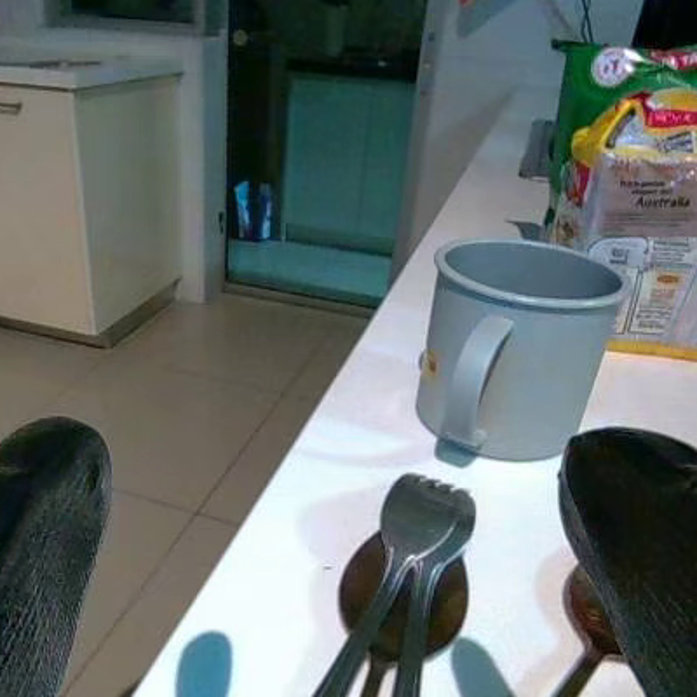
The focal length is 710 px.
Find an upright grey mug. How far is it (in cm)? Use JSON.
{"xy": [511, 344], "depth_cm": 28.1}
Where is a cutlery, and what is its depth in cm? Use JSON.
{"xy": [405, 687], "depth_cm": 20.6}
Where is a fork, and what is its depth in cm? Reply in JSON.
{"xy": [394, 588], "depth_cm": 22.9}
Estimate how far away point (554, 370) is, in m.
0.287
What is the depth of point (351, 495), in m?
0.292
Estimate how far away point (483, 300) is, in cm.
28.3
